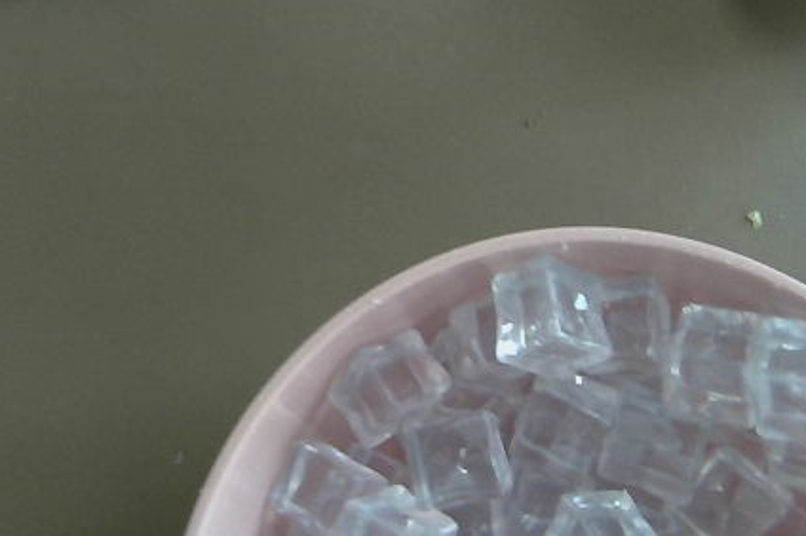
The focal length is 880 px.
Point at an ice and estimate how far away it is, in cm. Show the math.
Location: (392, 382)
Endpoints: (345, 414), (430, 354)
Apparent size = sqrt((430 - 345)^2 + (414 - 354)^2) = 104 px
Physical size ≈ 2.9 cm
Depth = focal length * physical size / apparent size = 880 * 2.9 / 104 = 24.5 cm
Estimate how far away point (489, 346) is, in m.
0.241
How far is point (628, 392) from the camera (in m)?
0.234
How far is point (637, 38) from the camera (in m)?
0.328
